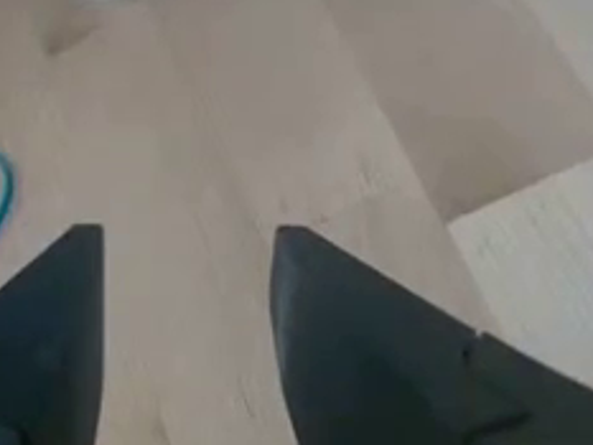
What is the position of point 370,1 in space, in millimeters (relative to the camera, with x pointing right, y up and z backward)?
(21, 67, -255)

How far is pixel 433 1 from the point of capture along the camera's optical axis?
0.249m

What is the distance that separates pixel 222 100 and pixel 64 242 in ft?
0.554

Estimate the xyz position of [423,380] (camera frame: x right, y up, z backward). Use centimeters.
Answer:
(1.0, -1.3, -7.3)

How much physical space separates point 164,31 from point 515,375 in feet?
0.729

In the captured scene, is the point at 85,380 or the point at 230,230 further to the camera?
the point at 230,230

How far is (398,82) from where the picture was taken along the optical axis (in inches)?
9.69

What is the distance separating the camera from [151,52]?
27.4 centimetres

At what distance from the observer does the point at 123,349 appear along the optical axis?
25.1cm

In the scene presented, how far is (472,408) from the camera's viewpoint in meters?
0.069

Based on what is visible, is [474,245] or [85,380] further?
[474,245]

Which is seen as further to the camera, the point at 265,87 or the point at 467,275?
the point at 265,87

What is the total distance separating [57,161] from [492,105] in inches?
5.46

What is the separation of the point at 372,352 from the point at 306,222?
165 mm

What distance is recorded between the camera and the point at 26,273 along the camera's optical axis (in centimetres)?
8.7

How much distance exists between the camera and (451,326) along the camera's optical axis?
0.274ft

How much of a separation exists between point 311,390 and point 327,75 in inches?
6.71

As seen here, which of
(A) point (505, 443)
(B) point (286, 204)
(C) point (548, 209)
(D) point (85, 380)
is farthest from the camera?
(B) point (286, 204)

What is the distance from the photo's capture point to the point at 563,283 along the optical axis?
0.222 m

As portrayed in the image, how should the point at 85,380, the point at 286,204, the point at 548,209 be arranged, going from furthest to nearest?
the point at 286,204
the point at 548,209
the point at 85,380

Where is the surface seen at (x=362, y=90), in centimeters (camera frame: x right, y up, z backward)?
(1.8, 3.9, -24.9)

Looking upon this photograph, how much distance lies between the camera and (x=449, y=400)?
70mm

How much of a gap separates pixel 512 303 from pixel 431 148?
0.151 feet
